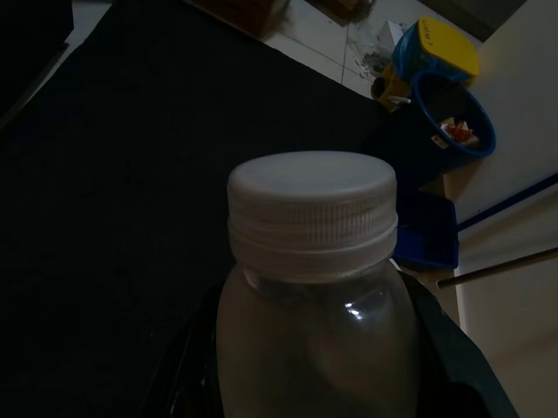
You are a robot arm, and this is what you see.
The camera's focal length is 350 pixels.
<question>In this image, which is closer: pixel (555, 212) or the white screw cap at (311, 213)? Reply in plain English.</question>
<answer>The white screw cap at (311, 213).</answer>
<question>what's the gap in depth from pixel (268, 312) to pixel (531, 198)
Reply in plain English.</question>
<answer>Depth difference is 43.1 cm.</answer>
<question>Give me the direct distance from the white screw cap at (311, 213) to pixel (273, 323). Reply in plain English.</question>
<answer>Roughly 2.2 cm.</answer>
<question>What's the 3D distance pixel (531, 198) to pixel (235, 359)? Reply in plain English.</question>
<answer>Straight line: 56.4 cm.</answer>
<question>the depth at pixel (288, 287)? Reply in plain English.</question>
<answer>The camera is 6.3 cm from pixel (288, 287).</answer>
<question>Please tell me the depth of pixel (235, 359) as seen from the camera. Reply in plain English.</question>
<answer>Roughly 7.0 cm from the viewpoint.</answer>
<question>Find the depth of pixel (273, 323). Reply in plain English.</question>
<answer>Estimated at 6.5 cm.</answer>
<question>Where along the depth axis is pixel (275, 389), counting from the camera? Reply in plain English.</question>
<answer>Roughly 6.7 cm.</answer>
